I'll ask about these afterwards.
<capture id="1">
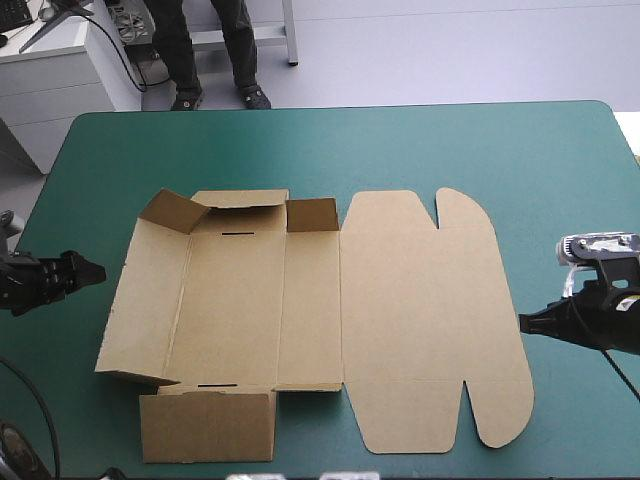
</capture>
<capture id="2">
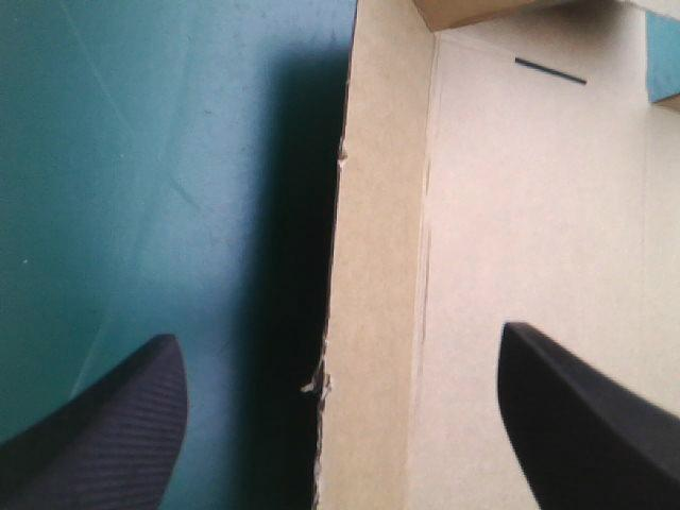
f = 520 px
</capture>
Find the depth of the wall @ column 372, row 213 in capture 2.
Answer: 229 mm
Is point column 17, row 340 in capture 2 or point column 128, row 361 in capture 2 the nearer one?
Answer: point column 128, row 361 in capture 2
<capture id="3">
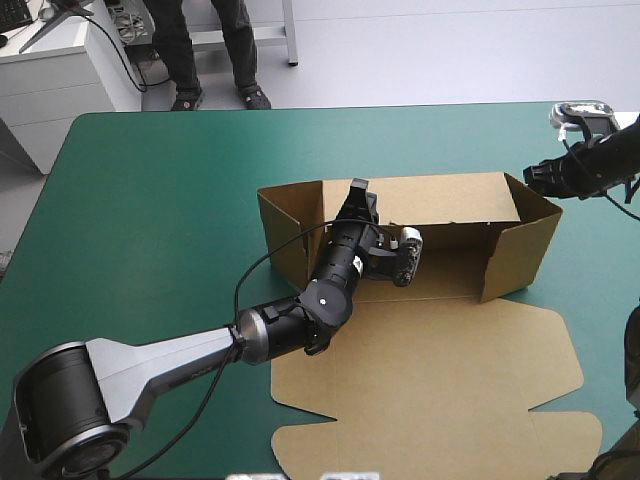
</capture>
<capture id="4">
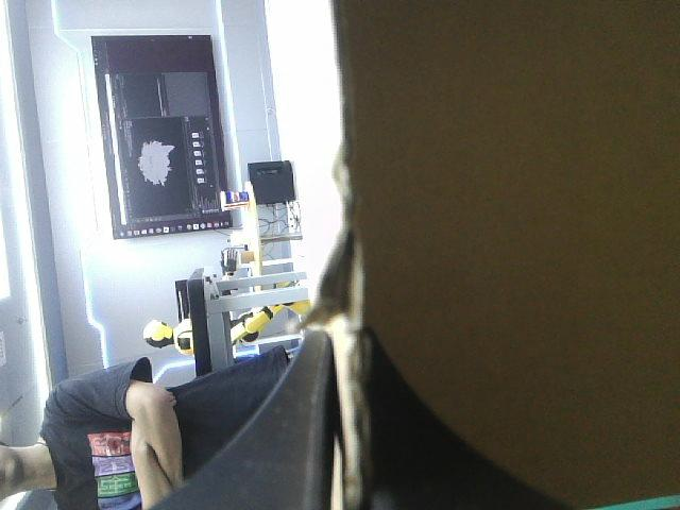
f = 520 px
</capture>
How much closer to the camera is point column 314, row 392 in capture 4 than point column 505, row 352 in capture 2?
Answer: 26 mm
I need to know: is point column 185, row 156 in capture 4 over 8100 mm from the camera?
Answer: nope
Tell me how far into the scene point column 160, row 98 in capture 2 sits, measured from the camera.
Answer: 234 mm
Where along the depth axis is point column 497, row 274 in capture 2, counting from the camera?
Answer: 308 mm
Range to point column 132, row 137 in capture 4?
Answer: 4464 mm
